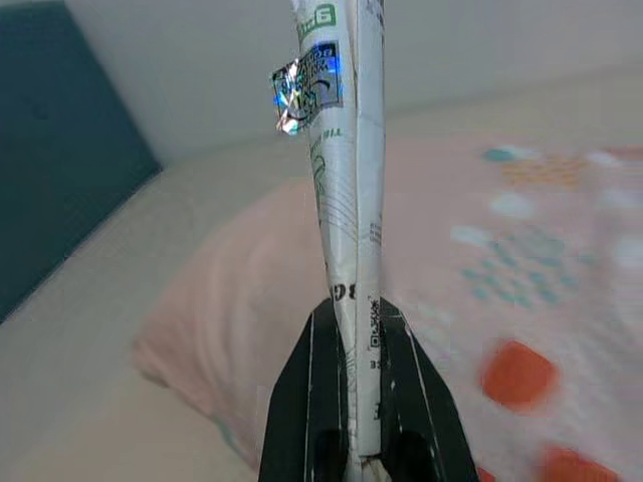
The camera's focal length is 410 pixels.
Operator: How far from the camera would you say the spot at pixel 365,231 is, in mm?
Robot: It's roughly 92 millimetres from the lens.
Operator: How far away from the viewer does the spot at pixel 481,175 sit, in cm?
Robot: About 32.4 centimetres from the camera.
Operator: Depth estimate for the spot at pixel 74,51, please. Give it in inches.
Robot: 34.3 inches or so.
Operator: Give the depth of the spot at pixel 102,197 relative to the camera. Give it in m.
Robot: It's about 0.900 metres away.
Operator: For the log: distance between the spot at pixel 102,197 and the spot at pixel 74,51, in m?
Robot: They're about 0.312 metres apart.
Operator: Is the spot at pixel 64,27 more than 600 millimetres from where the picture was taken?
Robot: Yes.
